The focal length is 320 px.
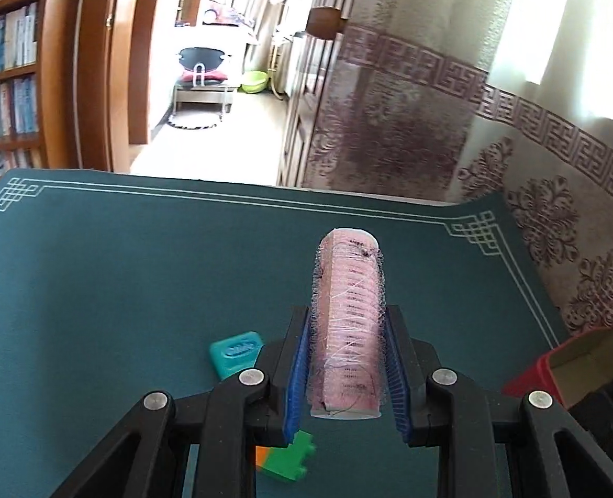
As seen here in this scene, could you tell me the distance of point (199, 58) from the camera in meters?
2.310

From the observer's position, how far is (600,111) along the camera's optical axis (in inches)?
8.89

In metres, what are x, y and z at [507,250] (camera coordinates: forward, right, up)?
(0.373, 0.270, -0.004)

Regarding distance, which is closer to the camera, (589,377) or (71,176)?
(589,377)

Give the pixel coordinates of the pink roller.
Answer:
(348,319)

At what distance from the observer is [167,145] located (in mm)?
2282

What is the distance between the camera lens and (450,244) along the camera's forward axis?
37.8cm

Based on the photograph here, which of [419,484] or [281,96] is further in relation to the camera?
[281,96]

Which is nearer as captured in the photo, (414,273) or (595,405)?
(595,405)

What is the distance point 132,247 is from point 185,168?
6.483ft

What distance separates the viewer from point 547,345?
0.269 meters

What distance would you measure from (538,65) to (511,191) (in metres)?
0.190

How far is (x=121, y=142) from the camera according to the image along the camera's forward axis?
1179 mm

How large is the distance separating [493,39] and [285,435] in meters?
0.455

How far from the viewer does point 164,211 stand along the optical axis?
1.091 ft

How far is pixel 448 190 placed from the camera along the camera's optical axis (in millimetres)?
452

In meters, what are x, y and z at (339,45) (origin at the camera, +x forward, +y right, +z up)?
(0.317, 0.032, 0.234)

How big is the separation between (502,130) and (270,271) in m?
0.384
